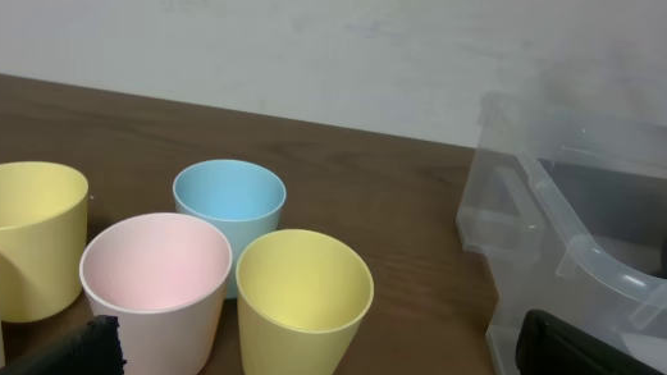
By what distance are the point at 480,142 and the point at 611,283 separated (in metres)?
0.223

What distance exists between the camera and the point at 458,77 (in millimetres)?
575

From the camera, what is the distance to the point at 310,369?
0.724ft

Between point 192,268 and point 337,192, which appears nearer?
point 192,268

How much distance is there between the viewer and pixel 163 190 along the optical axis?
410mm

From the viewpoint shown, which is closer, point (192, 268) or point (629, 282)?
point (629, 282)

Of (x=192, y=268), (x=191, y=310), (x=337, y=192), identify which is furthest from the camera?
(x=337, y=192)

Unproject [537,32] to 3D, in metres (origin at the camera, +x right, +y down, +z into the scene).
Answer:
(0.261, -0.199, 0.545)

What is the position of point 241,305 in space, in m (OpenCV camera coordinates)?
(-0.048, 0.060, 0.211)

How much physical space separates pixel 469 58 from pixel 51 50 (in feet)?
1.866

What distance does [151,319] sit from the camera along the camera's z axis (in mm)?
188

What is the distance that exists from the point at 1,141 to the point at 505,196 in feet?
1.687

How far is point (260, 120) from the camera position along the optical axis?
0.583 meters

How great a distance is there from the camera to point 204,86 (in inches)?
22.72

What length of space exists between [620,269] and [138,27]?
0.572 metres

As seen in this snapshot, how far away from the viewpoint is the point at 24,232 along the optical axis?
0.224 meters

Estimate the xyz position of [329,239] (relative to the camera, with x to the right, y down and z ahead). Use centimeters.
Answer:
(-0.3, 3.2, 25.4)

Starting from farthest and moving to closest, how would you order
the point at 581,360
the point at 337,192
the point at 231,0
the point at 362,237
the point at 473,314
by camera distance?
the point at 231,0
the point at 337,192
the point at 362,237
the point at 473,314
the point at 581,360

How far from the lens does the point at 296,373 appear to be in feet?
0.729

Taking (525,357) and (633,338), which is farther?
(633,338)

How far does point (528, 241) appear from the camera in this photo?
298 mm

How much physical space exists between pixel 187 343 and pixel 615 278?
21.4 cm

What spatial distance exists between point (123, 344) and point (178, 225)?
72 mm
